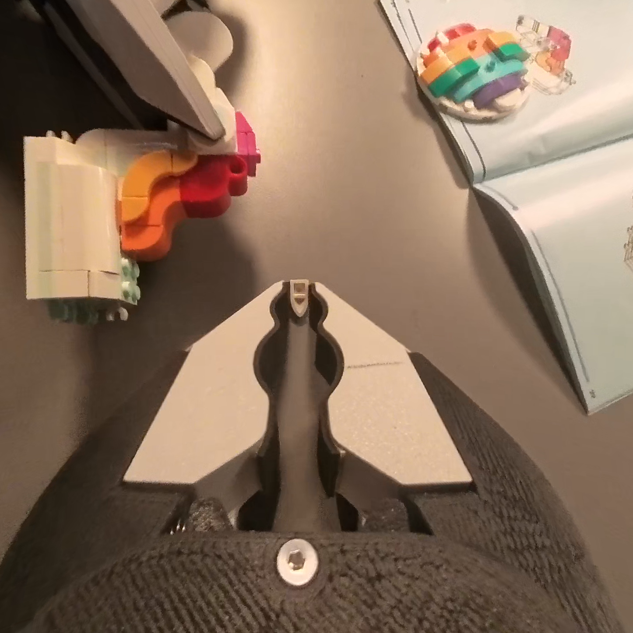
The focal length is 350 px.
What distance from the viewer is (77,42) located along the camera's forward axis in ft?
0.440

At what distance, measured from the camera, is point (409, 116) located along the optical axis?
192 millimetres

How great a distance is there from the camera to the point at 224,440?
0.071 meters

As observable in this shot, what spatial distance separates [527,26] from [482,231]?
0.138 metres

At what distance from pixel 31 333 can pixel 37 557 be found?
114 mm

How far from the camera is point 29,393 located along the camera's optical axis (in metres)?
0.131

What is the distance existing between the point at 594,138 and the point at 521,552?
0.231 metres

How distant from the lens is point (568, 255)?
17.2cm

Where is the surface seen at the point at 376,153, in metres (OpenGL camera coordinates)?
(0.030, 0.083, -0.183)

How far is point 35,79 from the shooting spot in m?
0.160

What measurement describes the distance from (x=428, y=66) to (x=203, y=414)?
20.6 cm

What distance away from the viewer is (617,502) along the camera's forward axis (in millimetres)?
163

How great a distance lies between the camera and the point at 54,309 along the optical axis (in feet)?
0.335

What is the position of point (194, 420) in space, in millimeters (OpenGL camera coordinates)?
(-27, -23, -75)

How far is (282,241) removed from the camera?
0.536ft

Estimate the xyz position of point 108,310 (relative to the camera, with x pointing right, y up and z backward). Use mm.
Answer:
(-70, 2, -115)
